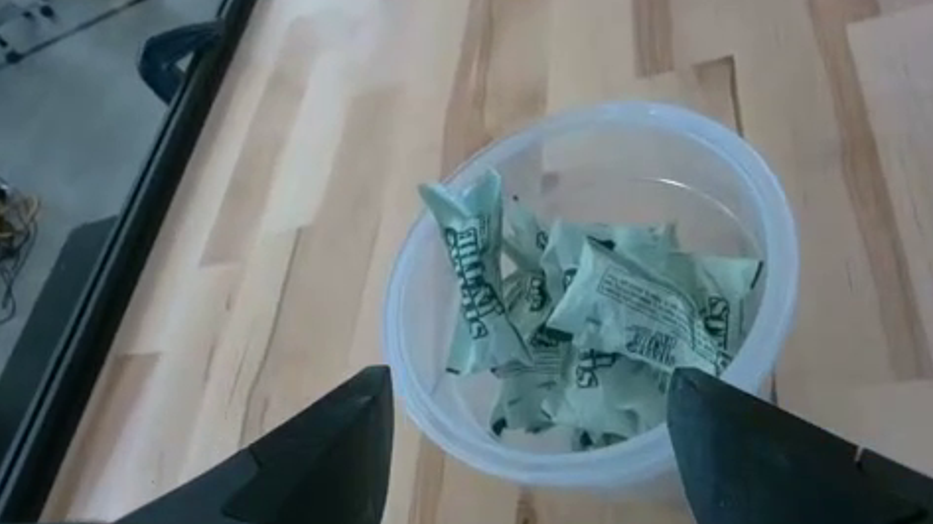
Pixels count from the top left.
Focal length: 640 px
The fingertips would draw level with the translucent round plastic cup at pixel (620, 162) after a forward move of 86 mm.
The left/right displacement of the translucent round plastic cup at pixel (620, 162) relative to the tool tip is 31 mm right.
